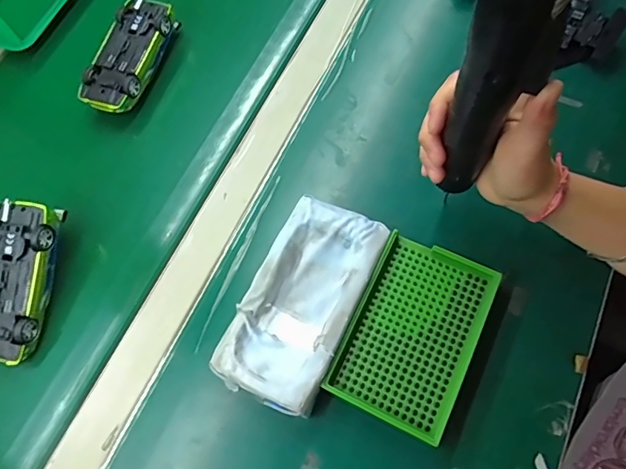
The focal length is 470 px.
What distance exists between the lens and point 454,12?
0.51 m

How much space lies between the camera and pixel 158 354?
1.278 feet

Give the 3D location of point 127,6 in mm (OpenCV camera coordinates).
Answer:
(-194, -238, 492)

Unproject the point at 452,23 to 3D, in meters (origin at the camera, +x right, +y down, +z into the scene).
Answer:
(0.148, -0.223, 0.500)

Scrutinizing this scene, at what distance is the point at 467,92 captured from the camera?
0.893 ft

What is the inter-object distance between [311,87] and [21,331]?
1.105 feet

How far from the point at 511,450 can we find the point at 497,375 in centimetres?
5.2

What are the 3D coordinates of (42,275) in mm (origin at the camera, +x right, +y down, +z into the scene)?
(-226, 34, 395)

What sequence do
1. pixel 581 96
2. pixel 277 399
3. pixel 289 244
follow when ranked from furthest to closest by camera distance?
pixel 581 96, pixel 289 244, pixel 277 399

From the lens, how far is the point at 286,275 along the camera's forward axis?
1.251ft

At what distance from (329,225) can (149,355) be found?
0.18m

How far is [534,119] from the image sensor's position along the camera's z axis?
266 millimetres

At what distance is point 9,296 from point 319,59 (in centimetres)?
35.5

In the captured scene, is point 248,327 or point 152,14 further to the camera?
point 152,14

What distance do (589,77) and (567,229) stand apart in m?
0.19

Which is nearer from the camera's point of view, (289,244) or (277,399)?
(277,399)

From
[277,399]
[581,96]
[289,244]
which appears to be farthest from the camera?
[581,96]

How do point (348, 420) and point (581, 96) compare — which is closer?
point (348, 420)

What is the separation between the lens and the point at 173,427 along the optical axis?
36.7 cm

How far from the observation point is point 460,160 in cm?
32.6

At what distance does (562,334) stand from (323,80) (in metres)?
0.31

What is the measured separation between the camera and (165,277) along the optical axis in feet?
1.35

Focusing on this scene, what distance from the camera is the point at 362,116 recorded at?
1.488 feet
